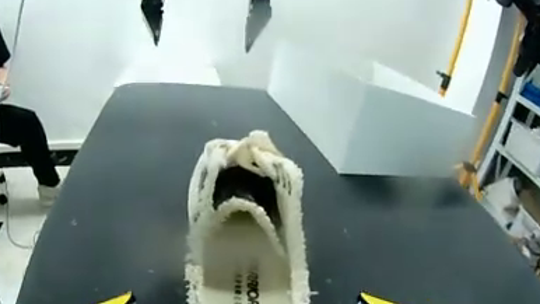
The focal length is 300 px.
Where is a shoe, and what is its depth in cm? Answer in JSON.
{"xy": [245, 264], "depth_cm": 20.9}
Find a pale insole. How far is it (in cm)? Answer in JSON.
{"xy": [245, 294], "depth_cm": 19.3}
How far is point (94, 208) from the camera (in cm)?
27.7
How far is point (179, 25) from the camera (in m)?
1.244
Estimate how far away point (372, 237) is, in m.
0.313
